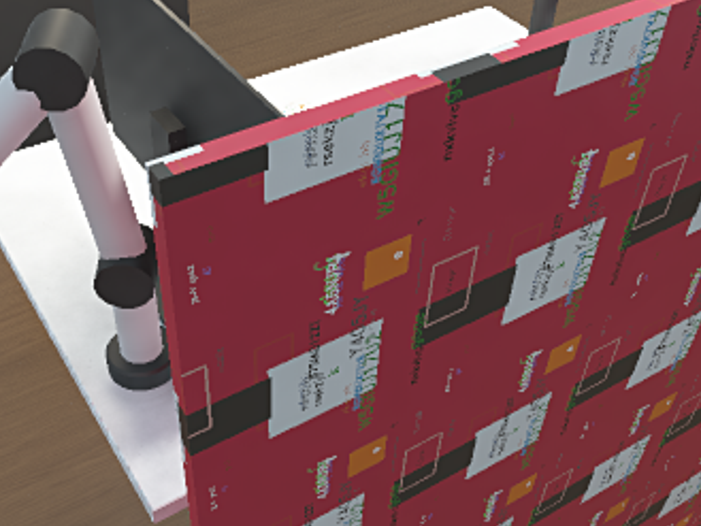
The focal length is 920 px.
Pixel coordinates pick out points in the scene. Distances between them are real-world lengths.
Prompt: Please give distance of point (280, 446) from point (672, 47).
Response: Around 0.472 meters.

Prompt: Of point (158, 384) and point (52, 116), which has the smaller depth?
Response: Point (52, 116).

Prompt: If you measured from the camera, how much farther would point (131, 309) be than point (280, 446)?
Response: Around 0.305 meters.

Prompt: Guess how far point (156, 320) is from the lens.
Response: Around 1.150 meters.

